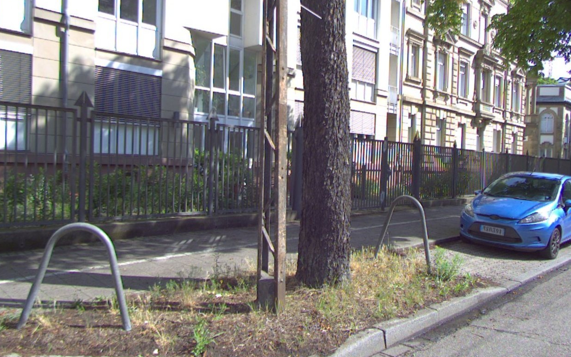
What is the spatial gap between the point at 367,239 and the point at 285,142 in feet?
15.1

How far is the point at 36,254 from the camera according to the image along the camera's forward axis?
6.24 metres

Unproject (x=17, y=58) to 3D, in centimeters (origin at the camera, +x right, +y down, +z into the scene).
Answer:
(-685, -296, 1162)

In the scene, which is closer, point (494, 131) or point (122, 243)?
point (122, 243)

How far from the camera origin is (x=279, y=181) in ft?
13.5

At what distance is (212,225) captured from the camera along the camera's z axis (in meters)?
8.77

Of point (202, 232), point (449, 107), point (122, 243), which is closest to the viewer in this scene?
point (122, 243)

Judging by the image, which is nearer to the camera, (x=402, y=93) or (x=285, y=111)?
(x=285, y=111)

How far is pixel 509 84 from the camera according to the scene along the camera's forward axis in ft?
114

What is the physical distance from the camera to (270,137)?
13.9 ft

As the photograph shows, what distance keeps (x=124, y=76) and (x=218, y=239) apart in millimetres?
7991

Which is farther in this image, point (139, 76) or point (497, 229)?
point (139, 76)

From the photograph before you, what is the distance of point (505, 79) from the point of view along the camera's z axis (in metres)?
34.4

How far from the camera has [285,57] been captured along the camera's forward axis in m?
4.10

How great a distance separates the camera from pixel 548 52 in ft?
43.3

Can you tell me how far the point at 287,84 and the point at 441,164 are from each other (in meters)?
12.7

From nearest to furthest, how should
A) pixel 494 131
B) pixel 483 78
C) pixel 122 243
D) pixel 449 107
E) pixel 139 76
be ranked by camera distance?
pixel 122 243 → pixel 139 76 → pixel 449 107 → pixel 483 78 → pixel 494 131

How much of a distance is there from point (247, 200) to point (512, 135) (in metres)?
32.0

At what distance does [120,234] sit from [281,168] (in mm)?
4386

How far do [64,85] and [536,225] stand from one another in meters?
11.6

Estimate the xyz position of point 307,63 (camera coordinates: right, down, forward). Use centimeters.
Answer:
(22, -116, 480)

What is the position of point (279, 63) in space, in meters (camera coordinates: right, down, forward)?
(-0.06, -0.97, 4.04)

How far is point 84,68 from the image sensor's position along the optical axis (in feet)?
41.8
